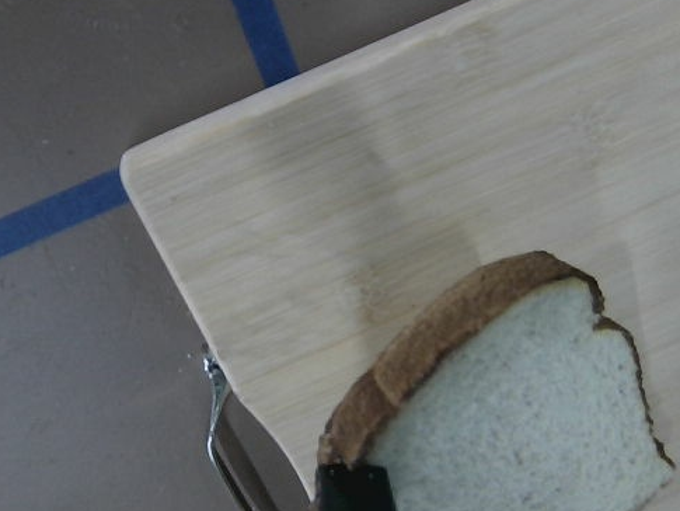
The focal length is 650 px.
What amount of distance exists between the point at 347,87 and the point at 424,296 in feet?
0.217

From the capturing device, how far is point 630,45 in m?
0.180

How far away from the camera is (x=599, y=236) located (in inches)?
7.92

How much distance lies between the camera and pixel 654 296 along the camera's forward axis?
217 millimetres

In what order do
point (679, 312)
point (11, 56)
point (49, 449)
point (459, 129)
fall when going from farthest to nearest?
point (679, 312) → point (49, 449) → point (459, 129) → point (11, 56)

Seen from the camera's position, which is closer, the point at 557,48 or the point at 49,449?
the point at 557,48

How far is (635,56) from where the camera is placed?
181 millimetres

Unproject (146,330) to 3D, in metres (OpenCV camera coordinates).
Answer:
(-0.059, 0.023, 0.194)

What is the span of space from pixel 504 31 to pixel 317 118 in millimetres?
53

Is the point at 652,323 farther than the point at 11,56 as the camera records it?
Yes

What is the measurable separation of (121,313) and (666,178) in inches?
6.61

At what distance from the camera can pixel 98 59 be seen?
161 mm

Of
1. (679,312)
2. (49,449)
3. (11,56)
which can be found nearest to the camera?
(11,56)

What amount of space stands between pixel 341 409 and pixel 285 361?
0.038 metres

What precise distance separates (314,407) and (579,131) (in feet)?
0.369

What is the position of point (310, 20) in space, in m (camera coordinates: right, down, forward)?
(-0.008, -0.061, 0.169)

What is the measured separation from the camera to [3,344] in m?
0.184

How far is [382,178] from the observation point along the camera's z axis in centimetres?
17.7

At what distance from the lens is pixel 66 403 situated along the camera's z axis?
0.197m

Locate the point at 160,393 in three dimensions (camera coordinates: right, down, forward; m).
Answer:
(-0.057, 0.044, 0.203)

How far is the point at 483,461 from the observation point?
155 mm

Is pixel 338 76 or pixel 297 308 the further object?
pixel 297 308

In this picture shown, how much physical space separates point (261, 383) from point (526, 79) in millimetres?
114
